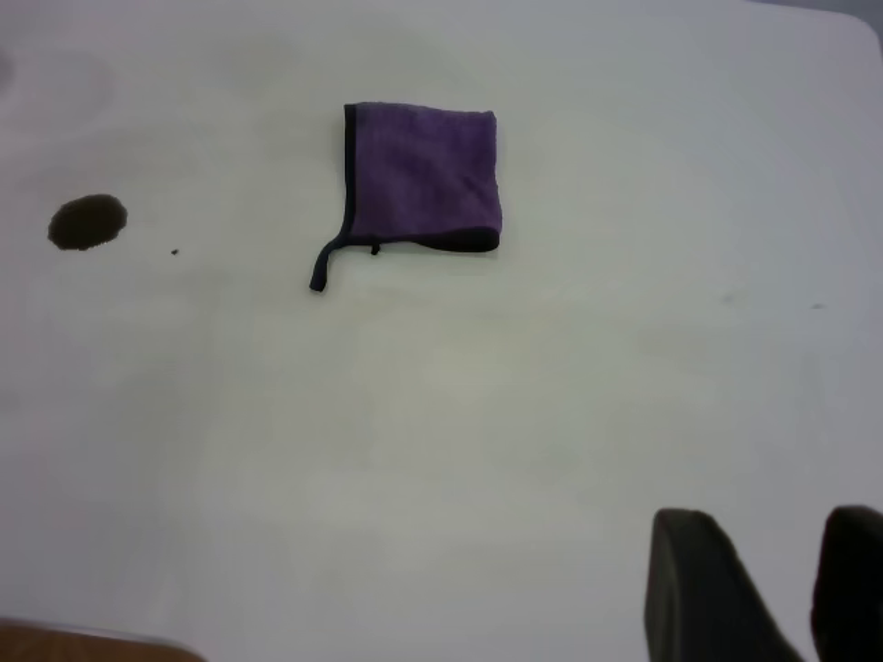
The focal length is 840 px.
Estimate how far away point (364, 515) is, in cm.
48.0
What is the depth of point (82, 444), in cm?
49.6
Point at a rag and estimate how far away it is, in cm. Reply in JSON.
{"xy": [421, 175], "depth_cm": 59.4}
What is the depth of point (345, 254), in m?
0.57
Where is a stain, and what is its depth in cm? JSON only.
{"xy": [87, 222], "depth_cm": 57.4}
